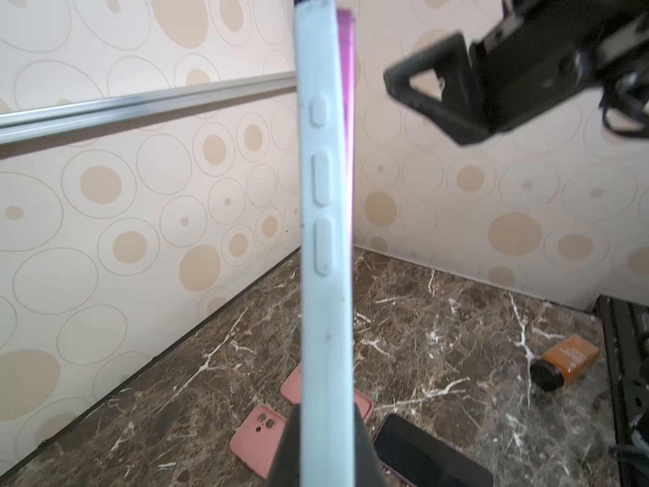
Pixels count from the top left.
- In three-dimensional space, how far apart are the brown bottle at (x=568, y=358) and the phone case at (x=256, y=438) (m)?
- 0.499 m
